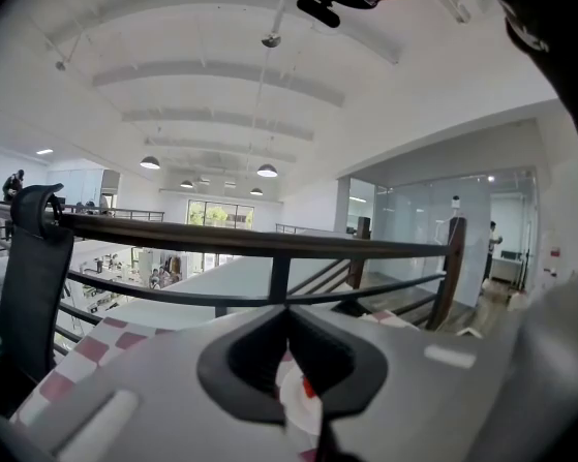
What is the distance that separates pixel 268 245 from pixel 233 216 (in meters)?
4.661

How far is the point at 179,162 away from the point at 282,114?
353.6 centimetres

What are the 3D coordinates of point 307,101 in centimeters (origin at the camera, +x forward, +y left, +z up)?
(252.9, -38.6, 251.9)

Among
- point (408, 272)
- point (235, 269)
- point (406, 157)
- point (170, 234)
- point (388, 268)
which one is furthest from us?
point (388, 268)

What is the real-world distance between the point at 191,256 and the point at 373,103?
239.60 inches

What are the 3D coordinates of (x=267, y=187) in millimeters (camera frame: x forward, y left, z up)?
(5041, 714, 1444)

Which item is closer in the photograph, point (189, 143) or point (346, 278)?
point (346, 278)

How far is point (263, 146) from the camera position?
3927mm

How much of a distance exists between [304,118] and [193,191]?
3953 mm

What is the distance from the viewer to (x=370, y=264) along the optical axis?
154.48 inches

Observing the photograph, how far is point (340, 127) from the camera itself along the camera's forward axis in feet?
8.655

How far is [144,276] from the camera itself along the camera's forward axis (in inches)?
156.71

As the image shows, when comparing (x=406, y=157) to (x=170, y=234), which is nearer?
(x=170, y=234)

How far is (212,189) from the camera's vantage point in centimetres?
466.5

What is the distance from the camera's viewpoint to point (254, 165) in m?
4.685

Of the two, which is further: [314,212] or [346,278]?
[314,212]

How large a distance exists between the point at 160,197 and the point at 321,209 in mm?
4969

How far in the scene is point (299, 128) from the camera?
11.007 ft

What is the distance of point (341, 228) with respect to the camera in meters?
3.313

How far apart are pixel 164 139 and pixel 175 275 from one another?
13.949 feet

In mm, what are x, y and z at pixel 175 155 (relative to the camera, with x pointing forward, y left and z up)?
(3861, 3480, 2330)

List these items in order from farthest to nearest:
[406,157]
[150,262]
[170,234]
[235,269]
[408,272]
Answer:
[150,262], [408,272], [406,157], [235,269], [170,234]

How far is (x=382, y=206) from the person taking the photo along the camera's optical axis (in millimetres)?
3779
